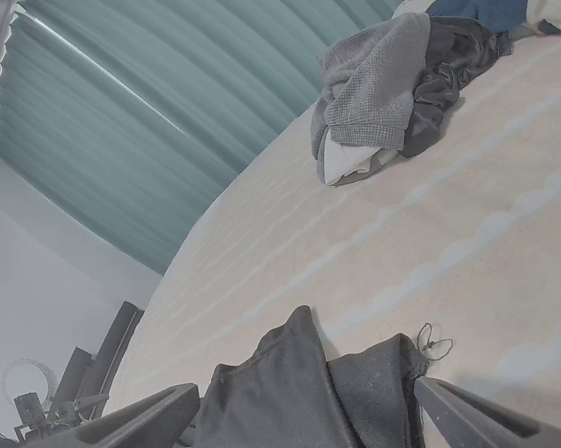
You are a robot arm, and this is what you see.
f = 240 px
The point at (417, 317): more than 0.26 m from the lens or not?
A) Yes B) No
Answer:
B) No
